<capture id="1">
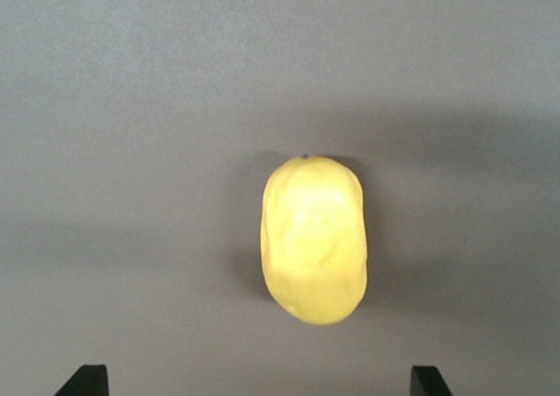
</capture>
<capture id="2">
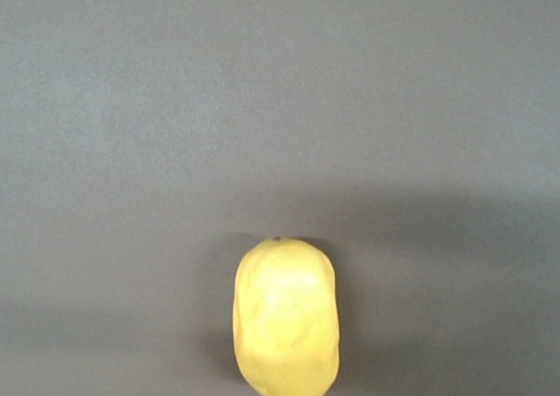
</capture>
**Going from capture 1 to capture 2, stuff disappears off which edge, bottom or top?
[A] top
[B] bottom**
B

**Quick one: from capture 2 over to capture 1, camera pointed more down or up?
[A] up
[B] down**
B

